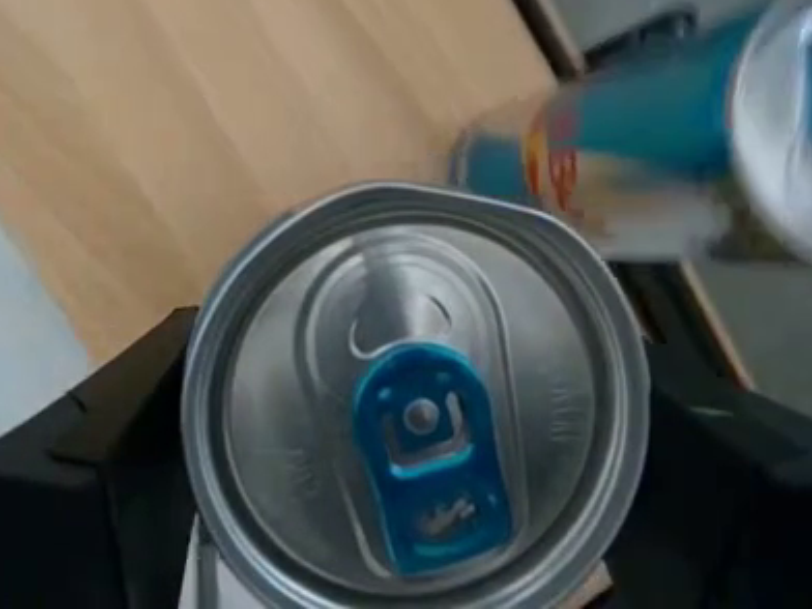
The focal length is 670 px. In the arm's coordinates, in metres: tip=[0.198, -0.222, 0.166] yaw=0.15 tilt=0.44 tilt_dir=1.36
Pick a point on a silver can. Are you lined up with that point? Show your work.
Silver can: pixel (417, 382)
Where the gripper would land: (379, 349)
Offset right in the image: about -0.005 m, after correcting for the viewing angle (in raw pixels, the point is right of the landing spot)
Offset up in the image: about 0.000 m
Image right, in the arm's axes = (cos(yaw), sin(yaw)) = (cos(0.15), sin(0.15)) = (0.989, 0.149)
Image up, in the arm's axes = (-sin(yaw), cos(yaw)) = (-0.149, 0.989)
Move = offset right * image right + offset up * image up = -0.005 * (0.989, 0.149) + 0.000 * (-0.149, 0.989) = (-0.005, -0.001) m
Goal = tip + move = (0.198, -0.222) + (-0.005, -0.001) = (0.193, -0.223) m
Length of the move = sqrt((-0.005)^2 + (-0.001)^2) = 0.005 m
Lined up (within 0.02 m)? 0.005 < 0.02, so yes
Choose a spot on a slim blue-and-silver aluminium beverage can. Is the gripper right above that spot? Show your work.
Slim blue-and-silver aluminium beverage can: pixel (771, 141)
Where the gripper would land: (379, 349)
Offset right in the image: about 0.069 m
Offset up in the image: about 0.035 m
Image right, in the arm's axes = (cos(yaw), sin(yaw)) = (cos(0.15), sin(0.15)) = (0.989, 0.149)
Image up, in the arm's axes = (-sin(yaw), cos(yaw)) = (-0.149, 0.989)
Move = offset right * image right + offset up * image up = 0.069 * (0.989, 0.149) + 0.035 * (-0.149, 0.989) = (0.063, 0.045) m
Goal = tip + move = (0.198, -0.222) + (0.063, 0.045) = (0.261, -0.177) m
Length of the move = sqrt(0.063^2 + 0.045^2) = 0.077 m
Lined up (within 0.02 m)? 0.077 >= 0.02, so no
